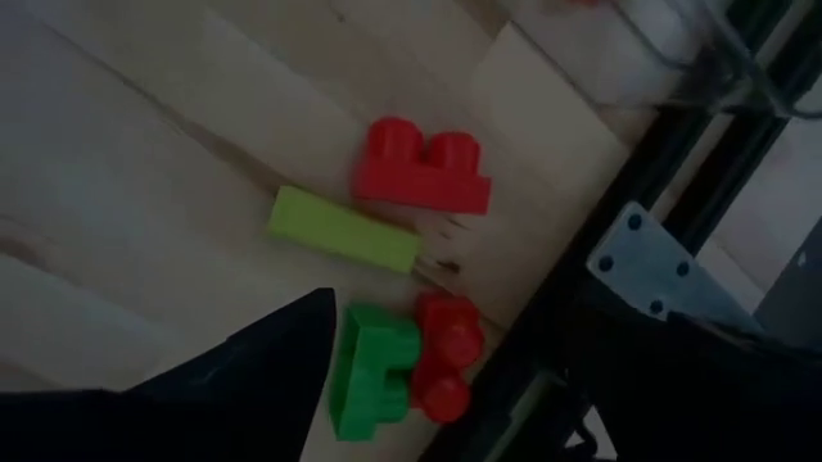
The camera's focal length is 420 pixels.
Query: How wide must the gripper open to fit around the light-green long block at (310, 220)?
A: 4 centimetres
B: 11 centimetres
C: 2 centimetres
D: 6 centimetres
Result: C
Query: Say the depth of the chunky red block at (406, 175).
A: 9 centimetres
B: 40 centimetres
C: 84 centimetres
D: 19 centimetres
Result: D
